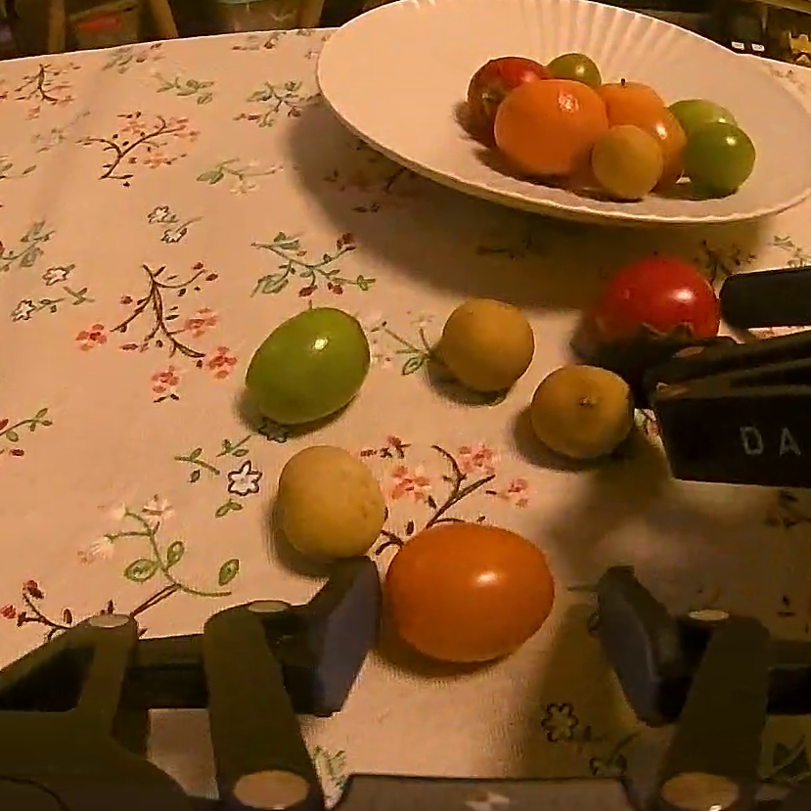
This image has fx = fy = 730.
Prompt: Grasp planning: width of the green tomato at (311,362) (inches)?
Response: approximately 1.4 in

Prompt: How wide is the red tomato at (658,295) from the gripper's point of view (inches)?
Response: approximately 1.4 in

Prompt: What's the depth of the white ribbed plate in this frame (inches)?
Response: approximately 11.5 in

Prompt: So how far away from us is the red tomato at (658,295) in this picture (inches)?
Response: approximately 8.0 in

